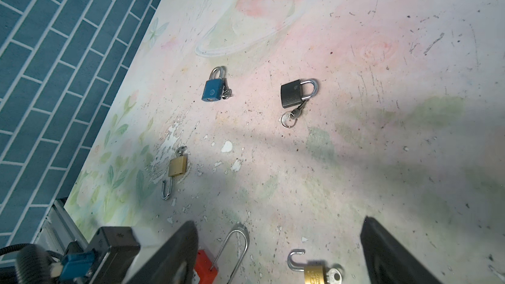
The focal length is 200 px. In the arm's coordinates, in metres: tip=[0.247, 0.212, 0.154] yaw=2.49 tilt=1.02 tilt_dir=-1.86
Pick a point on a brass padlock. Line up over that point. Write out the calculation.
Brass padlock: pixel (333, 275)
Where the gripper would land: (345, 223)
Offset right in the picture: about -0.018 m
Offset up in the picture: about -0.041 m
Picture right, in the arm's axes = (cos(yaw), sin(yaw)) = (cos(2.49), sin(2.49)) = (-0.795, 0.606)
Picture up, in the arm's axes = (-sin(yaw), cos(yaw)) = (-0.606, -0.795)
Move = offset right * picture right + offset up * picture up = -0.018 * (-0.795, 0.606) + (-0.041) * (-0.606, -0.795) = (0.039, 0.022) m
Goal = tip + move = (0.247, 0.212) + (0.039, 0.022) = (0.286, 0.234) m
Distance to move = sqrt(0.039^2 + 0.022^2) = 0.045 m
Lined up before moving (within 0.02 m)? 0.045 >= 0.02, so no
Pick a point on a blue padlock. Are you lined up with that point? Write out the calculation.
Blue padlock: pixel (217, 92)
Where the gripper would land: (345, 223)
Offset right in the picture: about -0.182 m
Offset up in the picture: about 0.189 m
Picture right, in the arm's axes = (cos(yaw), sin(yaw)) = (cos(2.49), sin(2.49)) = (-0.795, 0.606)
Picture up, in the arm's axes = (-sin(yaw), cos(yaw)) = (-0.606, -0.795)
Move = offset right * picture right + offset up * picture up = -0.182 * (-0.795, 0.606) + 0.189 * (-0.606, -0.795) = (0.030, -0.261) m
Goal = tip + move = (0.247, 0.212) + (0.030, -0.261) = (0.277, -0.049) m
Distance to move = sqrt(0.030^2 + (-0.261)^2) = 0.263 m
Lined up (within 0.02 m)? 0.263 >= 0.02, so no
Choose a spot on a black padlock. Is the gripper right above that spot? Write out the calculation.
Black padlock: pixel (290, 92)
Where the gripper would land: (345, 223)
Offset right in the picture: about -0.046 m
Offset up in the picture: about 0.149 m
Picture right, in the arm's axes = (cos(yaw), sin(yaw)) = (cos(2.49), sin(2.49)) = (-0.795, 0.606)
Picture up, in the arm's axes = (-sin(yaw), cos(yaw)) = (-0.606, -0.795)
Move = offset right * picture right + offset up * picture up = -0.046 * (-0.795, 0.606) + 0.149 * (-0.606, -0.795) = (-0.054, -0.146) m
Goal = tip + move = (0.247, 0.212) + (-0.054, -0.146) = (0.193, 0.066) m
Distance to move = sqrt((-0.054)^2 + (-0.146)^2) = 0.156 m
Lined up (within 0.02 m)? 0.156 >= 0.02, so no
